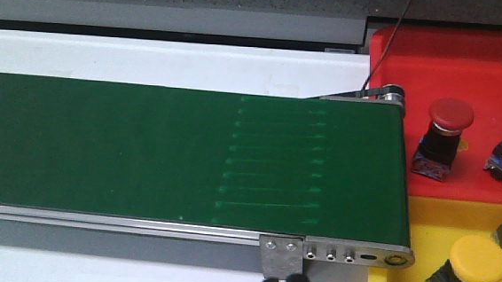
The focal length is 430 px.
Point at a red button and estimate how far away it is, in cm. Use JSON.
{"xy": [452, 113], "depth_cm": 37.7}
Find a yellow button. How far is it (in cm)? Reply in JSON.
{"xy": [477, 259], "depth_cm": 29.5}
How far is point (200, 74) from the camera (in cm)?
54.0
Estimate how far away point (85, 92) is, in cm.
41.6
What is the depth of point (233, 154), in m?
0.37
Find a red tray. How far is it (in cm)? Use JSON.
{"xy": [493, 69], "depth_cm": 52.5}
